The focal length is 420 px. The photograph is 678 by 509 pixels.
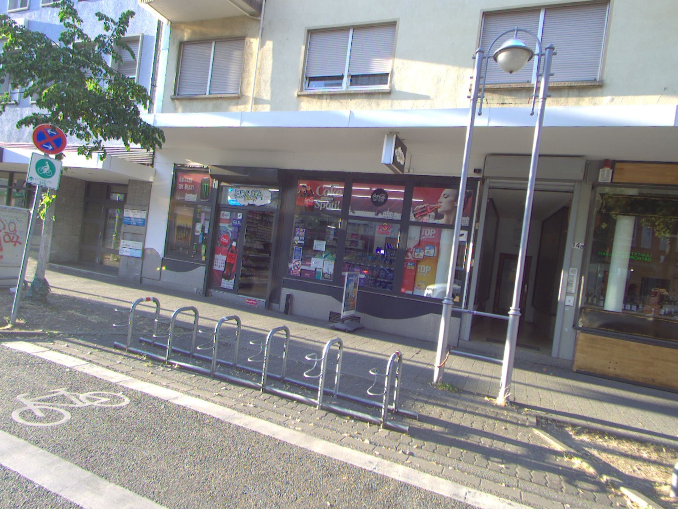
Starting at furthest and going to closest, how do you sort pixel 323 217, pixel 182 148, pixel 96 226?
pixel 96 226 → pixel 182 148 → pixel 323 217

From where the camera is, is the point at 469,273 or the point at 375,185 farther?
the point at 375,185

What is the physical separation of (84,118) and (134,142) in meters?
1.06

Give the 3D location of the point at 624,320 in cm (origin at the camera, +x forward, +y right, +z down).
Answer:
(708, 487, 108)

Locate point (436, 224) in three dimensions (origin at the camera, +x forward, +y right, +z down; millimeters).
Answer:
(8507, 1985, -591)

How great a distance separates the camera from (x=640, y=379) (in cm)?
693

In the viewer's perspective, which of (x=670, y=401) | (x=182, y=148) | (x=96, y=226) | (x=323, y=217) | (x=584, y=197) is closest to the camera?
(x=670, y=401)

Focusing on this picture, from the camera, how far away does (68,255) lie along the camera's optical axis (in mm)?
13741

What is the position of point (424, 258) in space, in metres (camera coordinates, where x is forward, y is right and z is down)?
(8.60, 1.76, 0.08)

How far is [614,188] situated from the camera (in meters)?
7.28

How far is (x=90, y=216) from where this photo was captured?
14.3m

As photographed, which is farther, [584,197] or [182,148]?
[182,148]

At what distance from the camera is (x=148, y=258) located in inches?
456

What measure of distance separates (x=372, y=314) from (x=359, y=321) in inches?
13.9

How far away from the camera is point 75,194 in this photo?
13.8 m

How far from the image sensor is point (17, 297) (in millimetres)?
7752

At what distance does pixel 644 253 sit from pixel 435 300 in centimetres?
1172

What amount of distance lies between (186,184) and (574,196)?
9121mm

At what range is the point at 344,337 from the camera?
7.96m

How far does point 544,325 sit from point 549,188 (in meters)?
4.53

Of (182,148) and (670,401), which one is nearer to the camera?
(670,401)

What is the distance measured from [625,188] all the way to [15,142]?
17.4 m

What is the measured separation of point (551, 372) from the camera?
7117 mm
